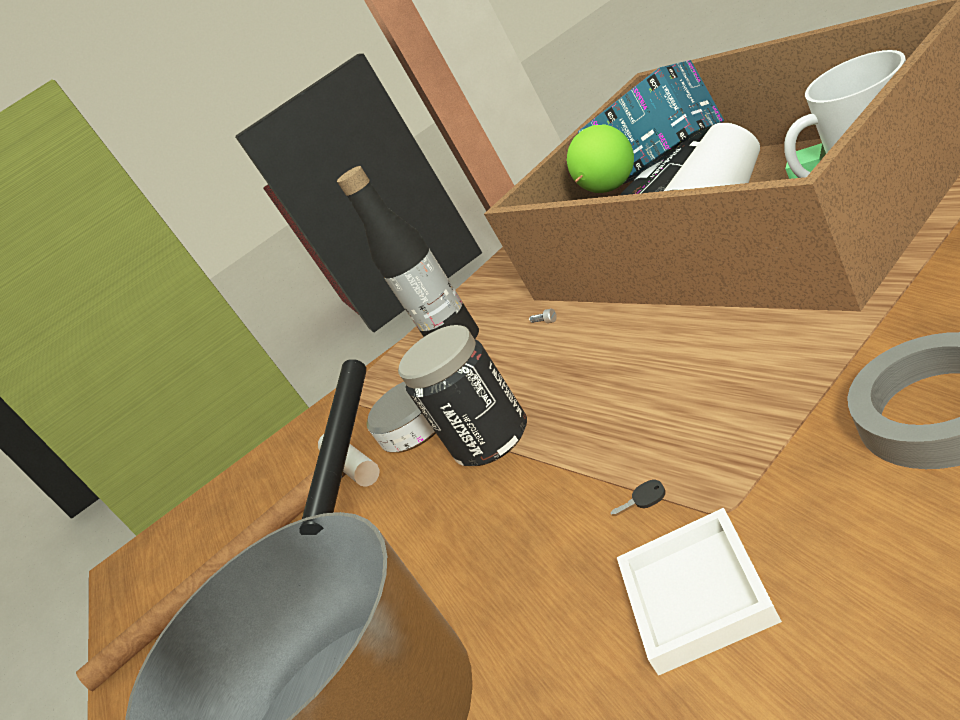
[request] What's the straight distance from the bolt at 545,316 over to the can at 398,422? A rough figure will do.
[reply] 199 mm
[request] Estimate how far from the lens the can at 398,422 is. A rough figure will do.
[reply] 878 mm
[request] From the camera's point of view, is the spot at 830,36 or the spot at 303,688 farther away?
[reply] The spot at 830,36
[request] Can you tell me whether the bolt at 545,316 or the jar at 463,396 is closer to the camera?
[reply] The jar
